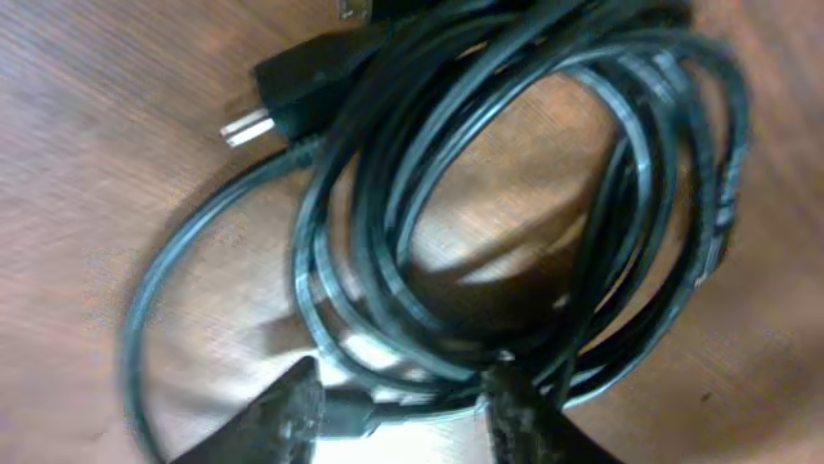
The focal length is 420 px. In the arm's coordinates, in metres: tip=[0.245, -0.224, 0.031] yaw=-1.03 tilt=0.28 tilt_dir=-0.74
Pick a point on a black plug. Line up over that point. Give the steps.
Black plug: pixel (303, 84)
Where the gripper would land: (383, 313)
Error right in the image ≈ -0.018 m
Error up in the image ≈ 0.063 m
Image right, in the arm's axes = (cos(yaw), sin(yaw)) = (cos(-1.03), sin(-1.03)) = (0.515, -0.857)
Image up, in the arm's axes = (-sin(yaw), cos(yaw)) = (0.857, 0.515)
Move = error right * image right + error up * image up = -0.018 * (0.515, -0.857) + 0.063 * (0.857, 0.515) = (0.045, 0.048) m
New position = tip + move = (0.245, -0.224) + (0.045, 0.048) = (0.290, -0.176) m
Distance to move = sqrt(0.045^2 + 0.048^2) = 0.066 m
Already lined up (within 0.02 m)? 0.066 >= 0.02, so no
